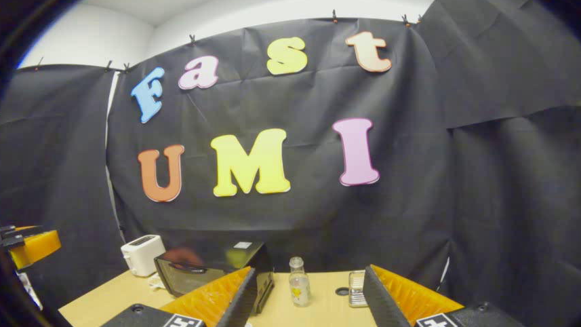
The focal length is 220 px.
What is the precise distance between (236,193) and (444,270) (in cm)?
109.3

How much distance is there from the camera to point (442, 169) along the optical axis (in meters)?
0.760

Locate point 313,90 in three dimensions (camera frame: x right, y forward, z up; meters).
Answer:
(0.097, 0.914, 0.370)

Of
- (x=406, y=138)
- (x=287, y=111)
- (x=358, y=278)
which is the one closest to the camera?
(x=358, y=278)

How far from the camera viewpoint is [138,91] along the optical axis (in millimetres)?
1019

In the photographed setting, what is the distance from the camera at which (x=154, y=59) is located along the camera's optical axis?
1003 millimetres

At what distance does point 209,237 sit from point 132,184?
628 millimetres

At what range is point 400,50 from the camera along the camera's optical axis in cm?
79.5

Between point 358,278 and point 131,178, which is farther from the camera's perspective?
point 131,178

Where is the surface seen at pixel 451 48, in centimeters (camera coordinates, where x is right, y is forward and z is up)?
(62.1, 57.3, 56.2)

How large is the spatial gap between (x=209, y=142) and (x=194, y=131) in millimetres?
106

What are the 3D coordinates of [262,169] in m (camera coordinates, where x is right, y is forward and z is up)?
(-0.124, 0.938, -0.030)

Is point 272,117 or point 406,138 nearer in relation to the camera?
point 406,138

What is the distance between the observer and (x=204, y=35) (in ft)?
3.323

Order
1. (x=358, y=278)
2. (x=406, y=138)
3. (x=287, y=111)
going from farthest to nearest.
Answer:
(x=287, y=111) → (x=406, y=138) → (x=358, y=278)

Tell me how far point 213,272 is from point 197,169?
0.607m

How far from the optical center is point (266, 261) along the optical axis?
2.156ft

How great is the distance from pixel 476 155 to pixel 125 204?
1822mm

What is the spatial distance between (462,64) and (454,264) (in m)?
0.969

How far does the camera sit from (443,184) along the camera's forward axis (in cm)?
75.7

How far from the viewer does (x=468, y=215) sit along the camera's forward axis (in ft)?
2.062

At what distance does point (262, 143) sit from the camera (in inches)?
37.28

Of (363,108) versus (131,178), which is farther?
(131,178)
